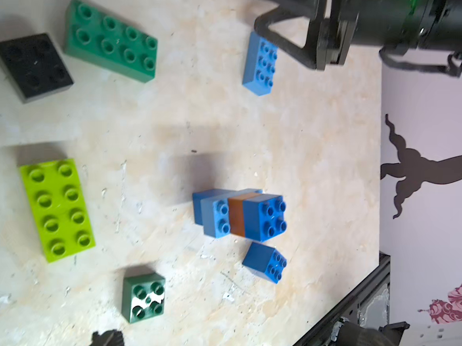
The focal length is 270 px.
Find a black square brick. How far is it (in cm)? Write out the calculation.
Pixel: (32, 67)
Edges: (9, 77), (57, 51)
Span in the image = √((57 - 9)² + (77 - 51)²) = 55 px
True span ≈ 3.3 cm
Distance from the camera = focal length × true span / span in the image = 270 × 3.3 / 55 = 16.2 cm
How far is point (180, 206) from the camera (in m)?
0.271
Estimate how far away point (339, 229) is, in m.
0.522
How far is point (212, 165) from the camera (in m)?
0.297
